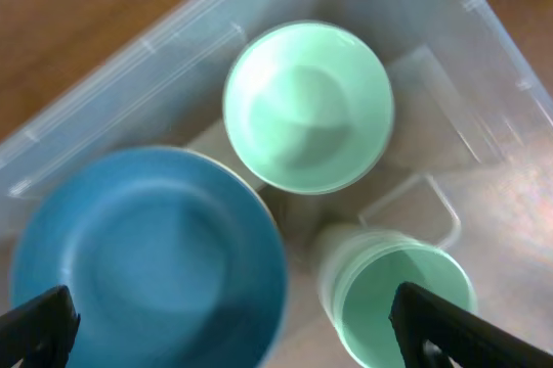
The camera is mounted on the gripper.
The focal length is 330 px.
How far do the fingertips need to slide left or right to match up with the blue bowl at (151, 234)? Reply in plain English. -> Looks like 0.076m to the left.
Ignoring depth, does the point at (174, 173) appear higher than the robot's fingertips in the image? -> Yes.
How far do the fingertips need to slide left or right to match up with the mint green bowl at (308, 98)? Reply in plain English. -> Looks like 0.060m to the right.
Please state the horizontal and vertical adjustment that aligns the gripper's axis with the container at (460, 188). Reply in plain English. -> Shift 0.207m to the right and 0.066m down.
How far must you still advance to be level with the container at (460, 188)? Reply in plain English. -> The container at (460, 188) is 0.204m ahead.
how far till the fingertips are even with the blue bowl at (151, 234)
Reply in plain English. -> The blue bowl at (151, 234): 0.173m.
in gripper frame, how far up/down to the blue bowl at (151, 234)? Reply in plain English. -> Go 0.096m down.
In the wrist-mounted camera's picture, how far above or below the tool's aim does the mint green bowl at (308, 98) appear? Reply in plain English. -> Estimate: 0.014m up.
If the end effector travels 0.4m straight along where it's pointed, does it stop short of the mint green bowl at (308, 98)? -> No
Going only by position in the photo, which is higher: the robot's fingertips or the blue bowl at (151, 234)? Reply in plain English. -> In the photo, the blue bowl at (151, 234) appears higher than the robot's fingertips.
